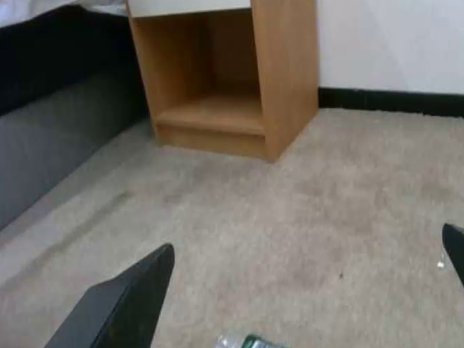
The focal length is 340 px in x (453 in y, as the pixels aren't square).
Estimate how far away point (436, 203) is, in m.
0.645
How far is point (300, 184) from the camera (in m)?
0.757
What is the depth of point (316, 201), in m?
0.700
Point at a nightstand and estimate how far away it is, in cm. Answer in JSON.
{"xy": [224, 31], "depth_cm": 111.9}
